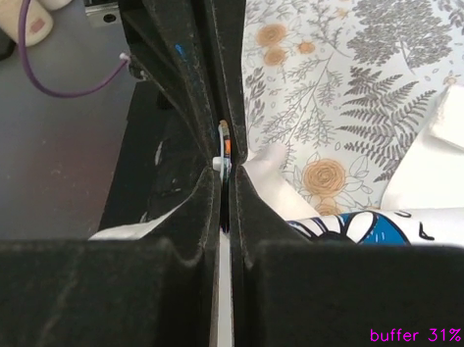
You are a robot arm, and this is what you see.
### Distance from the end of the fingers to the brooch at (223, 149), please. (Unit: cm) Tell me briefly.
The distance separating the brooch at (223, 149) from the fingertips is 1.0 centimetres.

